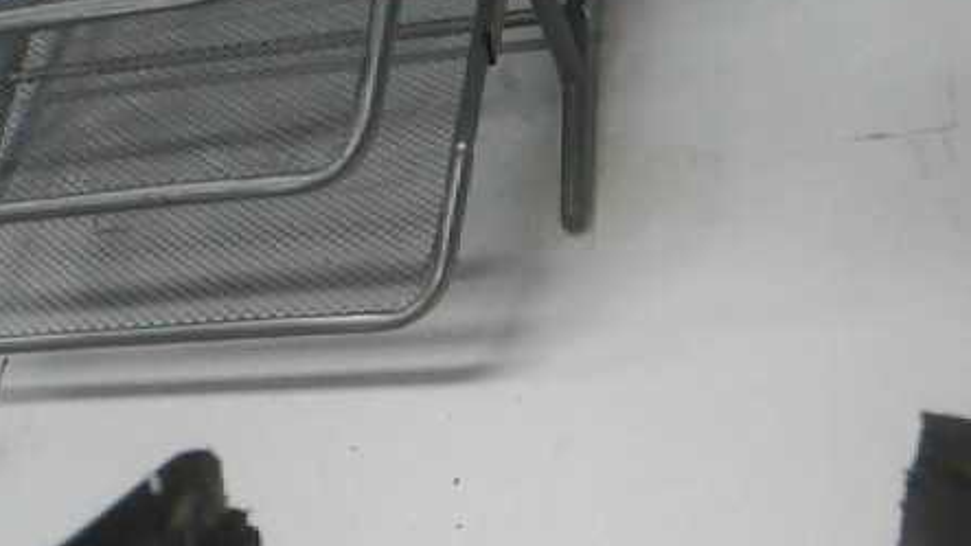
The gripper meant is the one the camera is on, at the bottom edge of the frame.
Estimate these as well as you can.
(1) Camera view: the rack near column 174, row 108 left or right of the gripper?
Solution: left
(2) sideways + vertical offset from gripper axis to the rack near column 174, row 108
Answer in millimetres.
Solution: 169 millimetres left, 47 millimetres down
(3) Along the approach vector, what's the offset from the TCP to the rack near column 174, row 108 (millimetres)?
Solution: 360 millimetres
